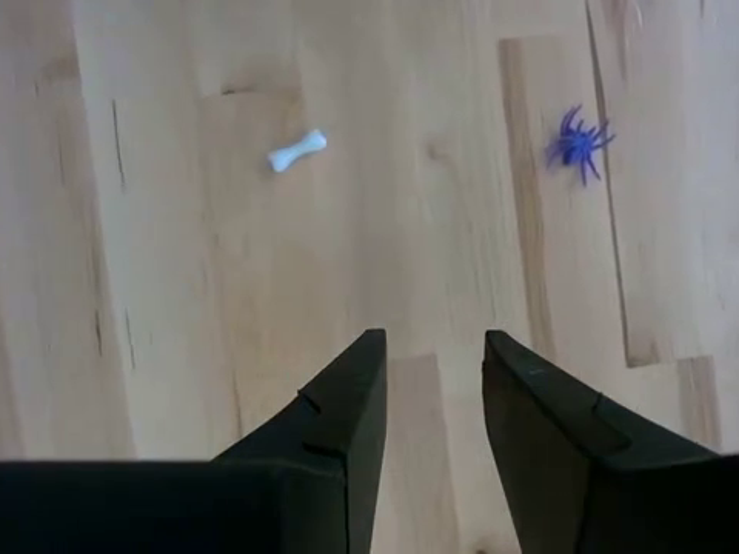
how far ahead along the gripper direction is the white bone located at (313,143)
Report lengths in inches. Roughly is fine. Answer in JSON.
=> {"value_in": 5}
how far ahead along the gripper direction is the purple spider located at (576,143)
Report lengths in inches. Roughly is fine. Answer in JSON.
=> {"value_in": 5}
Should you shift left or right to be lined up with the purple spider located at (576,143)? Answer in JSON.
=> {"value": "right"}
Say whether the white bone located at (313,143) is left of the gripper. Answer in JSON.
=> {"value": true}
